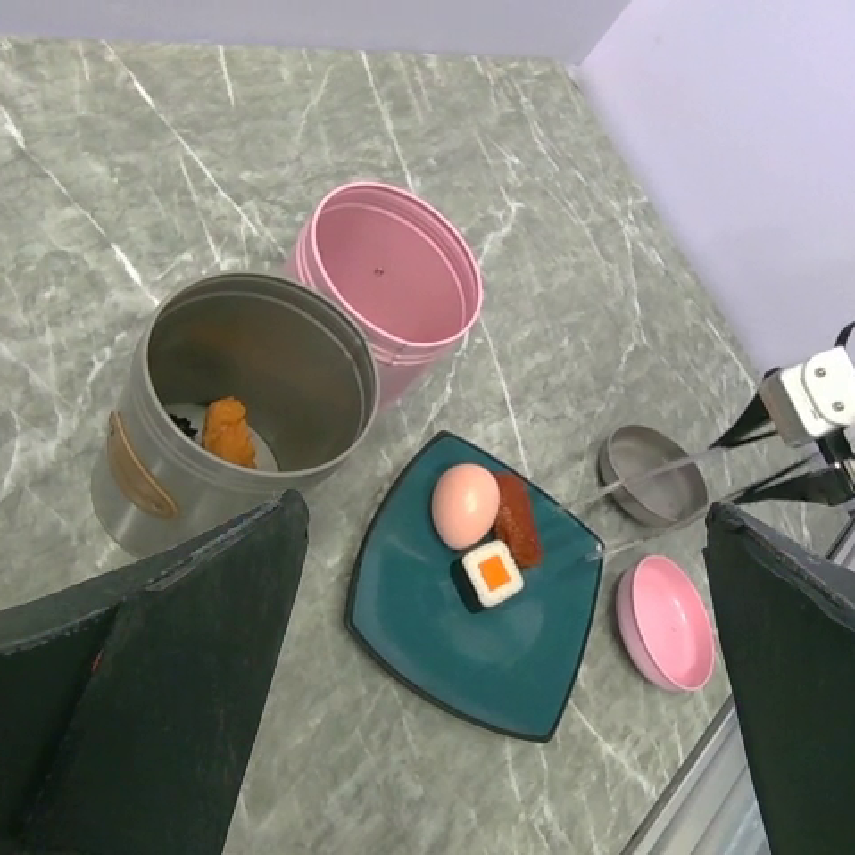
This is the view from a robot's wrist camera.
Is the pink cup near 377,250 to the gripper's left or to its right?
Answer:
left
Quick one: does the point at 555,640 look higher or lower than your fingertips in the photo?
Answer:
lower
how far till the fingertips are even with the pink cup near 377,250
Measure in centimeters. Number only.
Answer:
29.4
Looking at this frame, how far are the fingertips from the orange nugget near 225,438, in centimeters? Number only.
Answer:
29.8
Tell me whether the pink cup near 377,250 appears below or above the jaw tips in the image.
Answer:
above
